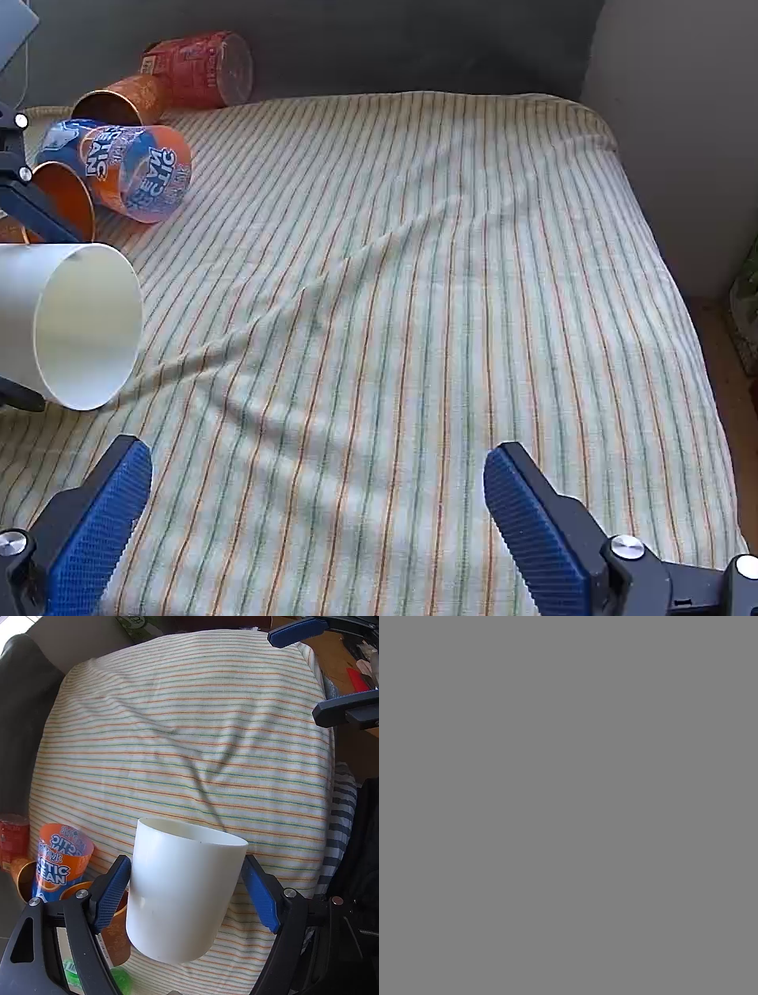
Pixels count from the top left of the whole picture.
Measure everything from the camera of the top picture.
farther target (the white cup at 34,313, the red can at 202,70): the red can
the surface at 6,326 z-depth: 0.150m
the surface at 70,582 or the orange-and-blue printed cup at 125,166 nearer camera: the surface at 70,582
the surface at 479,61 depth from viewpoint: 0.423m
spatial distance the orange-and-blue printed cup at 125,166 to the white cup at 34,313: 0.143m
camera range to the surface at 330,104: 0.398m
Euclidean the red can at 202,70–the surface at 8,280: 0.314m
